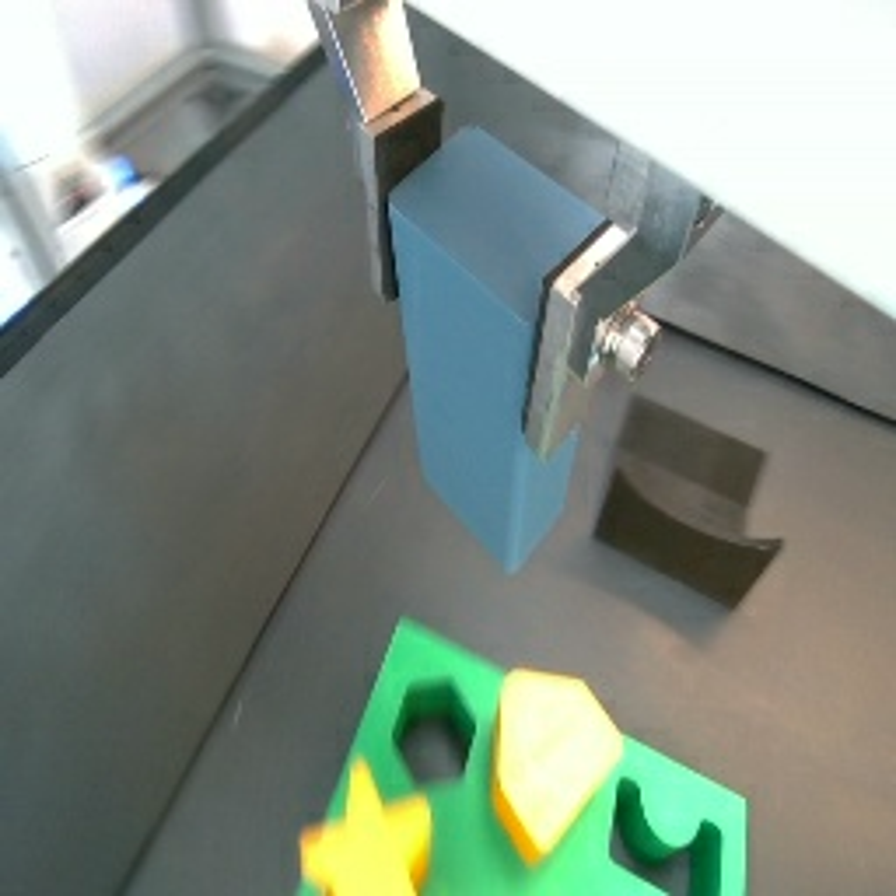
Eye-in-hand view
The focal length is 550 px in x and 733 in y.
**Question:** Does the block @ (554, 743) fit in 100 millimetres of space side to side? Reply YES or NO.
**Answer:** YES

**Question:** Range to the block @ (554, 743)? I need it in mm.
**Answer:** Its depth is about 288 millimetres.

